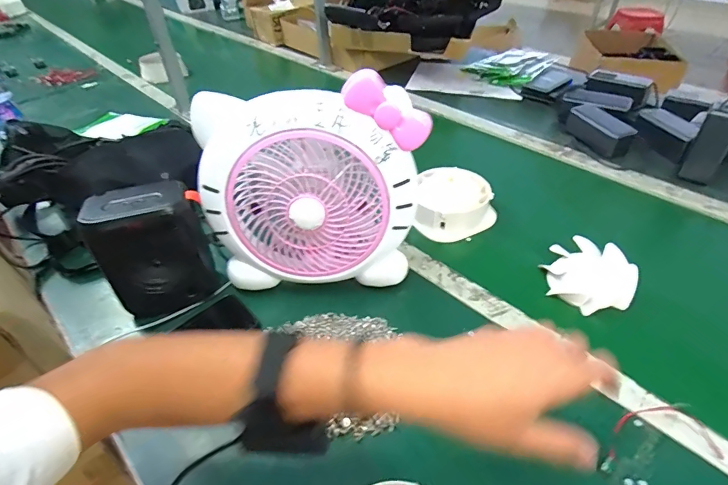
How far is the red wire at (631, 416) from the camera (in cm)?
41.8
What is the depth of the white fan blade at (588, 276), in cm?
57.4
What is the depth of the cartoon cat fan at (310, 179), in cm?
52.6
